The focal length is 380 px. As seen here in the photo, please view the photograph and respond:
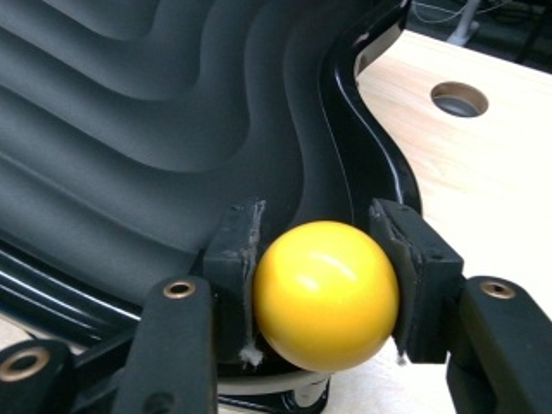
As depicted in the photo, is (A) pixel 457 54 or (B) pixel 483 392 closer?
(B) pixel 483 392

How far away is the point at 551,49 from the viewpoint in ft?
4.728

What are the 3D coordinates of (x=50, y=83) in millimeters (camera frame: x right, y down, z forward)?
(-80, -44, 134)

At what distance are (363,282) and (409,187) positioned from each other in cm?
4.6

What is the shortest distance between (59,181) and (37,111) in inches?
1.11

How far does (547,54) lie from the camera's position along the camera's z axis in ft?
4.666

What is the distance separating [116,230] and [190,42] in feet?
0.304

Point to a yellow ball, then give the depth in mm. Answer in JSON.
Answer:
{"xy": [325, 292], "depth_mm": 71}

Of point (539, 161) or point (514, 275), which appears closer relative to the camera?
point (514, 275)

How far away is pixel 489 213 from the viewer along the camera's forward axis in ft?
0.845

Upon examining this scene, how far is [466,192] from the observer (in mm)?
268

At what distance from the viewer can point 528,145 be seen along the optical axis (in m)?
0.295

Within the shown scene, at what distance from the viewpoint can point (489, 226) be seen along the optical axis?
0.822 ft

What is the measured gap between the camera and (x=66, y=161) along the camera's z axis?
12.4 cm

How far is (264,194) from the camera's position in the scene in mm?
113

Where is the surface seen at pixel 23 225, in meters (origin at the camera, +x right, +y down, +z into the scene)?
(-0.076, 0.005, 0.113)

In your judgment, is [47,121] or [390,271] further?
[47,121]

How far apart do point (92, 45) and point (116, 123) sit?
35 millimetres
